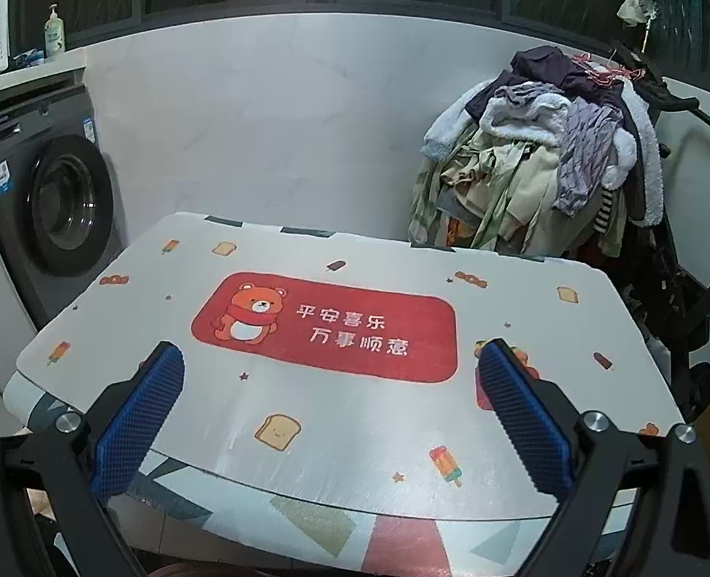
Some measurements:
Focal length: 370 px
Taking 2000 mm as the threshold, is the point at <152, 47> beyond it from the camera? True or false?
False.
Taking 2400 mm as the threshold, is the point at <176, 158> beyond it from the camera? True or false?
False.
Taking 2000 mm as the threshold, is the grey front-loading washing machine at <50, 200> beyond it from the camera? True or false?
False.
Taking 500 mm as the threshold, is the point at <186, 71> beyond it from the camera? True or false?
True.
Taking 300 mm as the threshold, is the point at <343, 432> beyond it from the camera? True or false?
True.
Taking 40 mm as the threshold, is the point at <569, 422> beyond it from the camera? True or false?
True.
